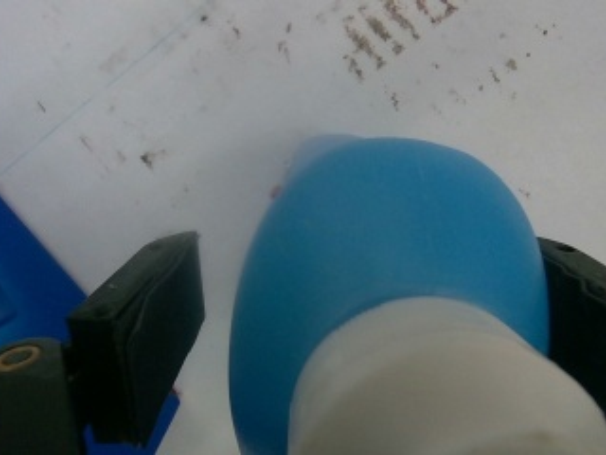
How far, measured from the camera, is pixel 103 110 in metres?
0.212

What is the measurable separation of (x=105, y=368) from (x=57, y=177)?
0.184 m

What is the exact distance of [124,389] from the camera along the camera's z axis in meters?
0.070

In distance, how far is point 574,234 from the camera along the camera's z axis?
22.8 cm

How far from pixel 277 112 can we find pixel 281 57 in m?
0.027

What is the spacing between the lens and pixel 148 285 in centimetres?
8.1

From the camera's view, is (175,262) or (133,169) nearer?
(175,262)

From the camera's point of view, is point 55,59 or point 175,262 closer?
point 175,262

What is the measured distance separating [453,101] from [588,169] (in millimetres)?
86

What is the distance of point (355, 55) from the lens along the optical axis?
0.683 feet

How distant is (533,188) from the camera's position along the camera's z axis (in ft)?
0.731

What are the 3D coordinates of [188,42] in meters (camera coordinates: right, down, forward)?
(-0.057, -0.092, 0.206)

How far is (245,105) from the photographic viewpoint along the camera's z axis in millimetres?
212

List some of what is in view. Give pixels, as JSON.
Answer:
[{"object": "white cap", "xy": [440, 378]}]

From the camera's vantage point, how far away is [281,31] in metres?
0.205

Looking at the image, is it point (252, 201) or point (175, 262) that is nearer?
point (175, 262)

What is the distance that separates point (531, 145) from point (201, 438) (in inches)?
10.01

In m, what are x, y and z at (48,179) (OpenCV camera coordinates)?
(-0.134, -0.025, 0.218)
